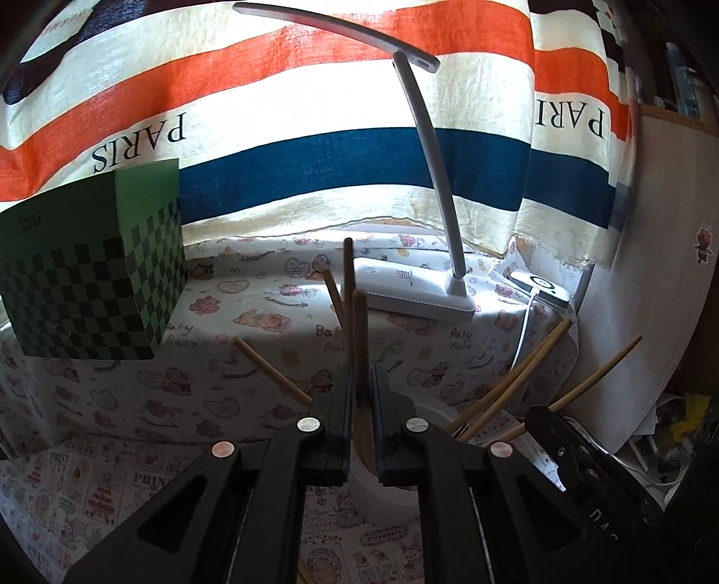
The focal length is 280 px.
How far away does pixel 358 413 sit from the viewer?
0.405 ft

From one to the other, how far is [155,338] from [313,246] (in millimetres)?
193

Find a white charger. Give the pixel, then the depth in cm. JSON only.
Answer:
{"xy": [539, 288], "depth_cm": 32.3}

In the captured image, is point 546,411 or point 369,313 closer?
point 546,411

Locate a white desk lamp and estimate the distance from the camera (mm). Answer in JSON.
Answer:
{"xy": [418, 292], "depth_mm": 251}

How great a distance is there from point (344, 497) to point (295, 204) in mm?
305

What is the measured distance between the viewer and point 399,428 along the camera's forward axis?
0.256 ft

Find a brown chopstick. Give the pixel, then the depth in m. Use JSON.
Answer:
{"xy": [361, 342], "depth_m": 0.108}

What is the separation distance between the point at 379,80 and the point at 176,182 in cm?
22.1

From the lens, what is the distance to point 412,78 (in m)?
0.17

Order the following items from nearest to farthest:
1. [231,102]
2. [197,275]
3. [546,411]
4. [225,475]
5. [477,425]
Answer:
[225,475]
[546,411]
[477,425]
[231,102]
[197,275]

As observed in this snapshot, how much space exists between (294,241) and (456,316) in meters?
0.19

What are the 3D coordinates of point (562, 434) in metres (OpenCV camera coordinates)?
(0.115, 0.076, 0.110)

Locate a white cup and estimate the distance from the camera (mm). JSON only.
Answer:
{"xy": [386, 503], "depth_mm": 154}

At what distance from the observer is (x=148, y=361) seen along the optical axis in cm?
17.7

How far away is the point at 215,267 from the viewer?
0.890ft

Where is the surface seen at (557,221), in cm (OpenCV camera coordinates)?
(22.0, -8.7, 23.8)

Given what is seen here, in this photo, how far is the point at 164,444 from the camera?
0.726 ft

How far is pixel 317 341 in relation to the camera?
221 millimetres

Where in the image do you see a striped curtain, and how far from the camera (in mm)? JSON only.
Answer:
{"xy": [315, 112], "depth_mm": 228}

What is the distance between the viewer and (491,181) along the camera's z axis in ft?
0.66

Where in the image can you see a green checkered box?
(90, 279)

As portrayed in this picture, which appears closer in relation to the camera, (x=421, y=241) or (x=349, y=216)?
(x=349, y=216)
